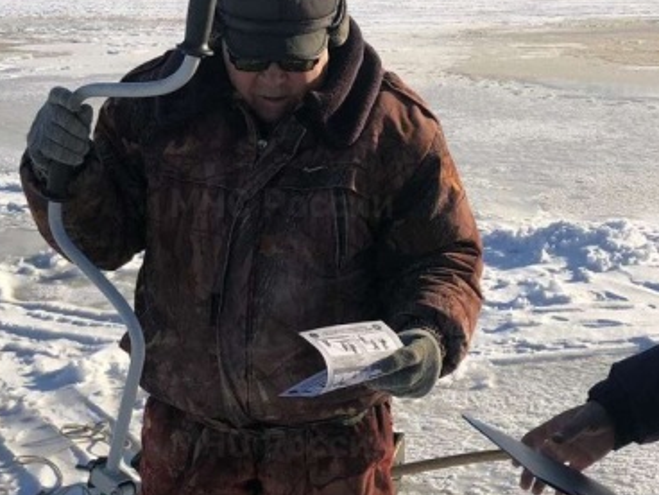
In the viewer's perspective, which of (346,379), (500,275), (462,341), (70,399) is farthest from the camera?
(500,275)

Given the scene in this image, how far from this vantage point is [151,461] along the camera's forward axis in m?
2.42

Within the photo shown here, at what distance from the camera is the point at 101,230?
2.36m

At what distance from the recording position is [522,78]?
14.5 meters

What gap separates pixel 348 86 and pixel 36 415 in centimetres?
264

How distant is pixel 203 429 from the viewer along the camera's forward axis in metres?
2.36

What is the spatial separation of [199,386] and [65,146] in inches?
21.2

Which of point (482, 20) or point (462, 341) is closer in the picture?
point (462, 341)

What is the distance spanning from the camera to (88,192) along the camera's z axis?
2.27m

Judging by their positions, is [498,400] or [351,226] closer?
[351,226]

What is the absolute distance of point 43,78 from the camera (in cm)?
1461

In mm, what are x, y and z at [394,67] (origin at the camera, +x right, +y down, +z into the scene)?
(828, -2270, 15151)

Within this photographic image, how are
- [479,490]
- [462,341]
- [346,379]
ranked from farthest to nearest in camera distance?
[479,490], [462,341], [346,379]

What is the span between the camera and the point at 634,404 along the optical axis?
6.55 feet

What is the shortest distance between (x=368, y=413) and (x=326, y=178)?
1.65ft

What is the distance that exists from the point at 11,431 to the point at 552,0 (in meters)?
28.2

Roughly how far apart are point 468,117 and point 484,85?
244 cm

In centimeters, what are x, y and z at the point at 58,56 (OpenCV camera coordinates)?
(-389, -272, 1715)

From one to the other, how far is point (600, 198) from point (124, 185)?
19.8 ft

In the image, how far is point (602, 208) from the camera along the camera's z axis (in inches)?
301

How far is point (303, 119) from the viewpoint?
2.25 metres

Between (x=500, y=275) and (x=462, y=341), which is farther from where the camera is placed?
(x=500, y=275)

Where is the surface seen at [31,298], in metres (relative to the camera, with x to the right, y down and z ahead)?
(-1.47, 0.25, 5.84)
